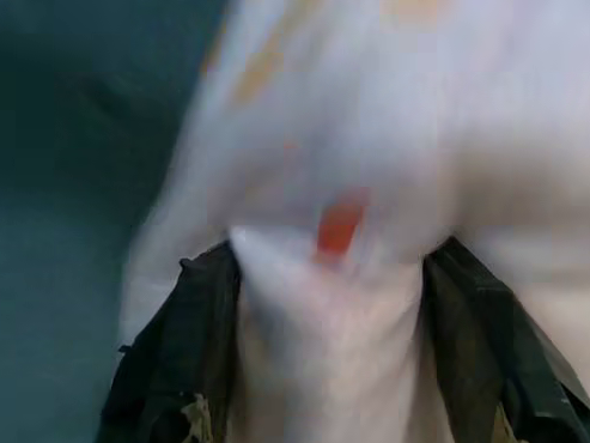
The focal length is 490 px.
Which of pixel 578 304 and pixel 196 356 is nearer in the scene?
pixel 196 356

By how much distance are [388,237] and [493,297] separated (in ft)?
0.06

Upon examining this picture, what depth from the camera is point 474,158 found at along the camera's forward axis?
7.5cm

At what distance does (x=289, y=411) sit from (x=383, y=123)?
5.1 cm

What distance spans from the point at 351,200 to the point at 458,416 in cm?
3.9

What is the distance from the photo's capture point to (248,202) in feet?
0.30

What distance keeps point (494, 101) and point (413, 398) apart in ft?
0.18

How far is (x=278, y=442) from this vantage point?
0.09 metres

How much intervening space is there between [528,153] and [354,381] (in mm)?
47

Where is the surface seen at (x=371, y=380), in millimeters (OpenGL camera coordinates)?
(13, -27, -85)

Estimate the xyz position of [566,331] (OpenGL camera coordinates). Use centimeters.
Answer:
(5.2, -2.1, -9.4)

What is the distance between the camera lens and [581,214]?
0.271 ft

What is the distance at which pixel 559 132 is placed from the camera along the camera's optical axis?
75 mm

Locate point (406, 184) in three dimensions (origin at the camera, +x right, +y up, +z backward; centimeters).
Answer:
(1.8, 0.6, -7.6)

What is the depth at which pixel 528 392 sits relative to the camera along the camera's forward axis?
0.07 meters

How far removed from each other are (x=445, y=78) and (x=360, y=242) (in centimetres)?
2.9

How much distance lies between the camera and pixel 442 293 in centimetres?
8.2

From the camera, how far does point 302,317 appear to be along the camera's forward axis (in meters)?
0.08

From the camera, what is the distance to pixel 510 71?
73 millimetres
